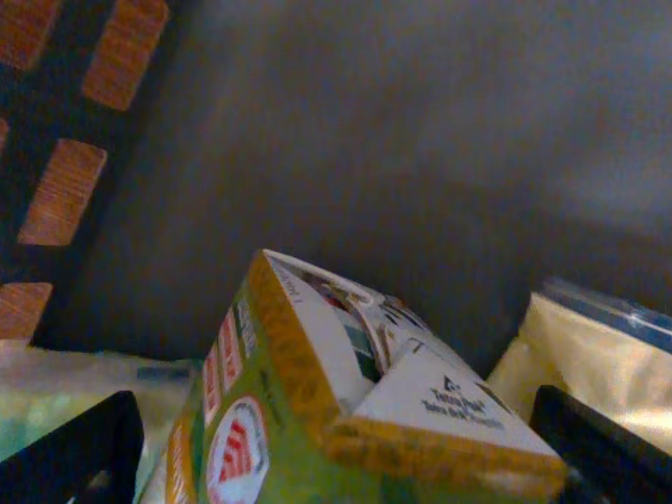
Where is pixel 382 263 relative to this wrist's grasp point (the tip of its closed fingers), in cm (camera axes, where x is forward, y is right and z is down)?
(3.3, 1.3, -3.1)

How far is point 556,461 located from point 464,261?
63 millimetres

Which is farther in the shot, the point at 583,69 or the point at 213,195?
the point at 213,195

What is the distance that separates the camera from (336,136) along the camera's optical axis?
13.2cm

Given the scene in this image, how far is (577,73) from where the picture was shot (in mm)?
114

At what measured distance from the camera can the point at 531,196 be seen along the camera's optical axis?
11.8 cm

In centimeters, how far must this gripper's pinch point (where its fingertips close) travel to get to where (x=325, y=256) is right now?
5.0

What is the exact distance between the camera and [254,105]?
0.139m

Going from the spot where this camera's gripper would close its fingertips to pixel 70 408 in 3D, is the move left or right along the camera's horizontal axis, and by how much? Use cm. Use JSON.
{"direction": "left", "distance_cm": 6.6}

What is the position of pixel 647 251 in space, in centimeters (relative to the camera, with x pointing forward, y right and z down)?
(11.0, 7.7, 0.0)

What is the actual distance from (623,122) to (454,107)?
42mm

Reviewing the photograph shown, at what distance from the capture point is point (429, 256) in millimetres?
125

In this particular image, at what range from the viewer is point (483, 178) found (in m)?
0.121

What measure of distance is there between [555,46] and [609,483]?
10.2 centimetres

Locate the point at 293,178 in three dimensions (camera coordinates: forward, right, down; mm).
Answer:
(136, -13, -22)

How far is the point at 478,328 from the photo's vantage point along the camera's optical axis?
0.399ft

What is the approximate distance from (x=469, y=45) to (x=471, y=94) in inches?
0.52

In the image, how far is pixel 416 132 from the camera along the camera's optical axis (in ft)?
0.412

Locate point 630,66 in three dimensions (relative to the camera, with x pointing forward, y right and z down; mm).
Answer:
(111, 73, -46)

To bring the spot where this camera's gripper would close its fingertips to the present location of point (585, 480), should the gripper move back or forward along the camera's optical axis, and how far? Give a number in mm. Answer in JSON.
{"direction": "back", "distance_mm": 24}

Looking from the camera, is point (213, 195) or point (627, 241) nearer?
point (627, 241)

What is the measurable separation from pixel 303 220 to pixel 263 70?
4.7cm

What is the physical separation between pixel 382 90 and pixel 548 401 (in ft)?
0.294

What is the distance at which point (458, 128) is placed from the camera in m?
0.122
